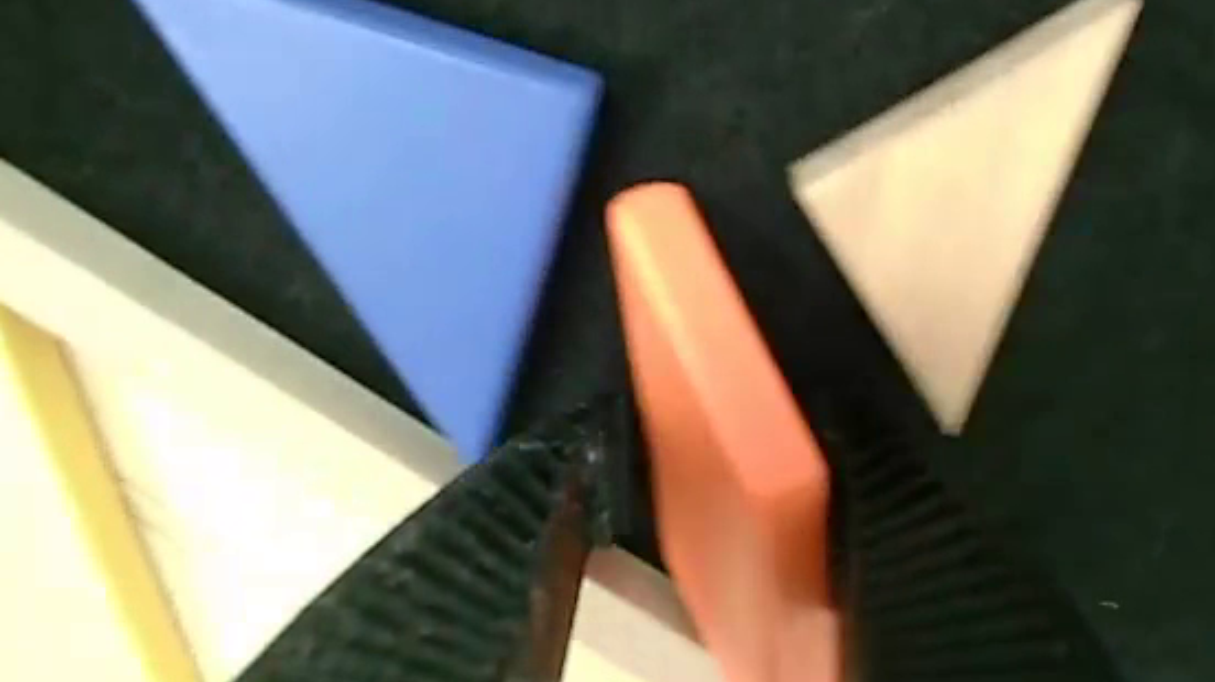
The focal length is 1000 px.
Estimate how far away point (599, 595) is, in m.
0.12
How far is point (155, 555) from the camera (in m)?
0.13
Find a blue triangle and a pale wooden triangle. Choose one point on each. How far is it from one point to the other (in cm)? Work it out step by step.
Blue triangle: pixel (419, 141), depth ≈ 10.0 cm
Pale wooden triangle: pixel (932, 205), depth ≈ 9.7 cm
Difference in the image plane ≈ 5.1 cm
Depth difference = 10.0 − 9.7 = 0.3 cm
Straight-line distance = √(difference in the image plane² + depth difference²) = √(5.1² + 0.3²) = 5.1 cm
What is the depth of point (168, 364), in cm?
11.1
